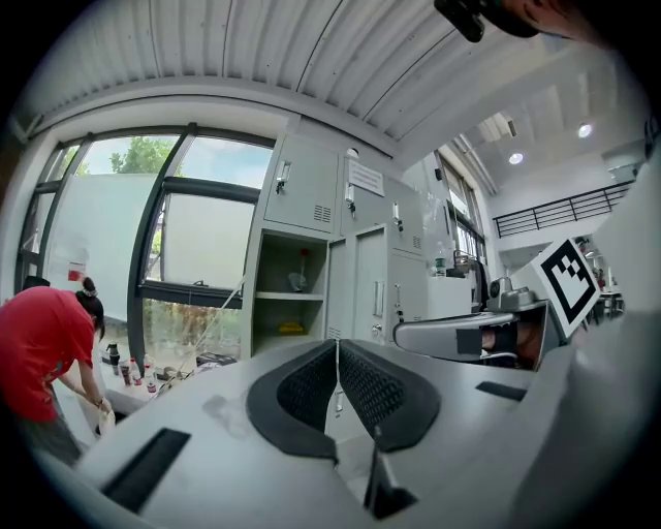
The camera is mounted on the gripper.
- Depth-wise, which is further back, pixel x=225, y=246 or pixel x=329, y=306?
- Pixel x=225, y=246.
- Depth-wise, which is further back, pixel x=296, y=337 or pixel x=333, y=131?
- Pixel x=333, y=131.
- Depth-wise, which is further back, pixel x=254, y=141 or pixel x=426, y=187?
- Pixel x=426, y=187.
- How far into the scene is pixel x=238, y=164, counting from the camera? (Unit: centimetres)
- About 115.7 cm.
